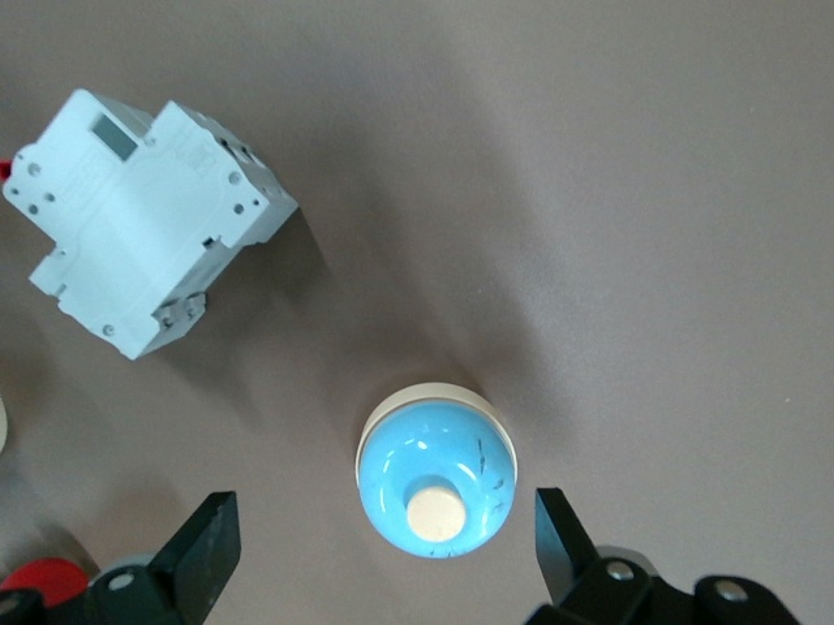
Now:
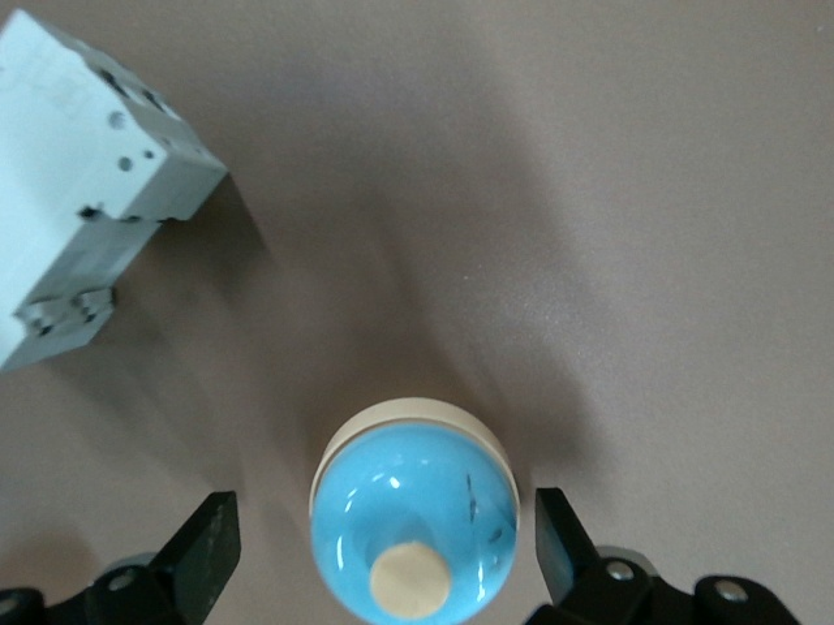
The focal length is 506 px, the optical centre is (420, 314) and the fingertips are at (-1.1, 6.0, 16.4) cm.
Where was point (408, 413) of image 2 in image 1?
[432, 394]
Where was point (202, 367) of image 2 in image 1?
[272, 355]
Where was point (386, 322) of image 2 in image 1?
[415, 322]
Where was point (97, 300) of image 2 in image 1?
[197, 302]
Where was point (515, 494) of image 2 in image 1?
[513, 454]
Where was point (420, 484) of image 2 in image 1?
[442, 446]
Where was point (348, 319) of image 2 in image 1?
[386, 319]
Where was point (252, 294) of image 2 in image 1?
[311, 298]
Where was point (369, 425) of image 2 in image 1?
[402, 402]
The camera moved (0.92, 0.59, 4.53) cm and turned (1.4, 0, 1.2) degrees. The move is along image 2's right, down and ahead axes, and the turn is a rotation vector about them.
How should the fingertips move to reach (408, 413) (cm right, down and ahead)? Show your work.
In image 1: (432, 394)
Lens distortion: small
Without the rotation = (432, 394) rotated by (-1.4, 0, -1.2) degrees = (434, 406)
Shift in x = 434 - 408 = 26 px
Pixels from centre = 434 - 420 = 14 px
Depth = (focal length * move right - pixels from centre * move ahead) / shift = (506 * 0.92 - 14 * 4.53) / 26 = (465.52 - 63.42) / 26 = 402.1 / 26 = 15.5 cm
Right of the camera = (x - centre x) * depth / focal length = (408 - 420) * 15.5 / 506 = -0.4 cm
Down from the camera = (y - centre y) * depth / focal length = (413 - 314) * 15.5 / 506 = 3.0 cm
Offset = (right, down, depth) - fingertips = (-0.4, 3.0, 15.5) - (-1.1, 6.0, 16.4) = (0.7, -3.0, -0.9) cm
Between the fingers? no
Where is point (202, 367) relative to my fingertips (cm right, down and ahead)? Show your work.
In image 1: (272, 355)
Lens distortion: small
Without the rotation = (272, 355) rotated by (-1.4, 0, -1.2) degrees = (273, 371)
Shift in x = 273 - 202 = 71 px
Pixels from centre = 273 - 420 = -147 px
Depth = (focal length * move right - pixels from centre * move ahead) / shift = (506 * 0.92 - (-147) * 4.53) / 71 = (465.52 - (-665.91)) / 71 = 1131.43 / 71 = 15.9 cm
Right of the camera = (x - centre x) * depth / focal length = (202 - 420) * 15.9 / 506 = -6.9 cm
Down from the camera = (y - centre y) * depth / focal length = (367 - 314) * 15.9 / 506 = 1.7 cm
Offset = (right, down, depth) - fingertips = (-6.9, 1.7, 15.9) - (-1.1, 6.0, 16.4) = (-5.8, -4.3, -0.5) cm
Between the fingers? no
